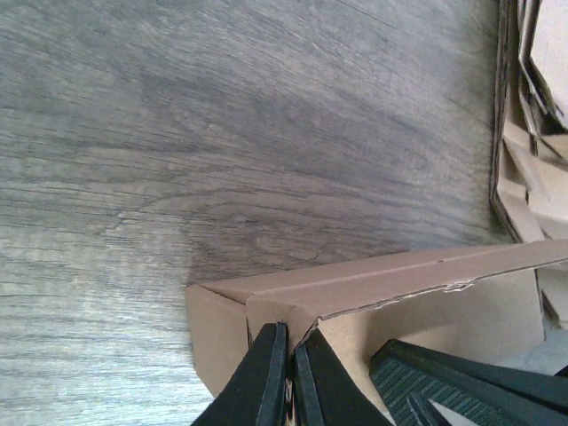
Query: Can you tell how far the spot at (402, 102) is from the camera (centimetres)?
Result: About 28.7 cm
Query: What's the 3D distance the spot at (55, 360) to the spot at (323, 358) (centimetres)?
Result: About 15.8 cm
Query: What distance is the spot at (55, 360) from the camera at (centimetres)?
Result: About 16.5 cm
Query: What's the depth of the spot at (212, 196) in this frame (centimetres)?
Result: About 20.6 cm
